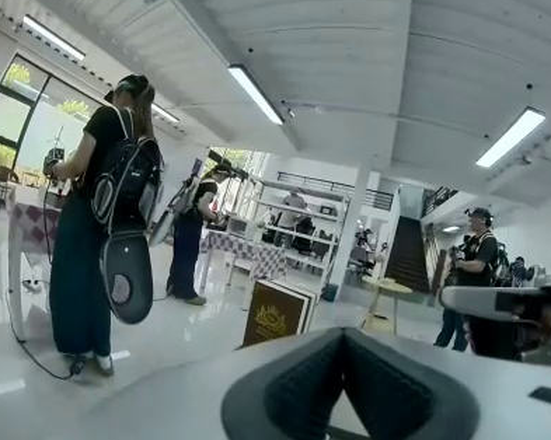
With point (362,32) as zero, what's the depth of point (474,157)? Give it in m. 0.82 m, approximately.
With point (410,81) as zero, what's the depth of point (311,112)? Give it in m. 1.38 m, approximately.
With point (431,129) as zero, what's the depth of point (452,181)? Give it in m. 0.72 m, approximately.
